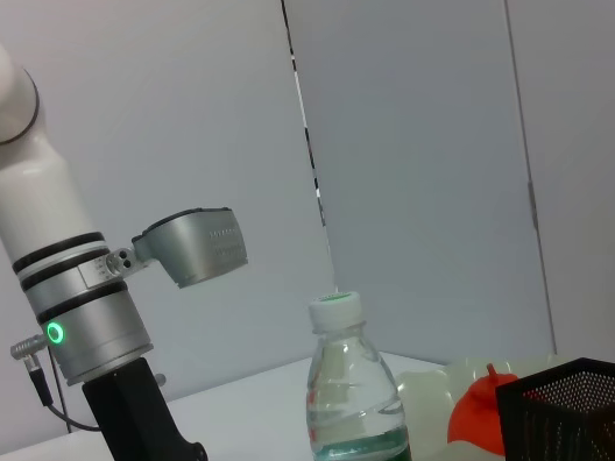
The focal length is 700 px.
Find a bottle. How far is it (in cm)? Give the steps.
Location: (361, 448)
Edge pixels: (309, 434), (406, 418)
Size in pixels = sqrt((406 - 309)**2 + (434 - 418)**2) = 98 px
Real size ~ 5.9 cm
Depth = focal length * real size / size in pixels = 700 * 5.9 / 98 = 42.1 cm
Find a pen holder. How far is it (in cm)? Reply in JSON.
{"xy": [582, 460], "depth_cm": 36.3}
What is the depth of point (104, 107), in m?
0.891
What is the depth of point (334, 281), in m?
1.050
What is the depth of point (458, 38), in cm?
72.2
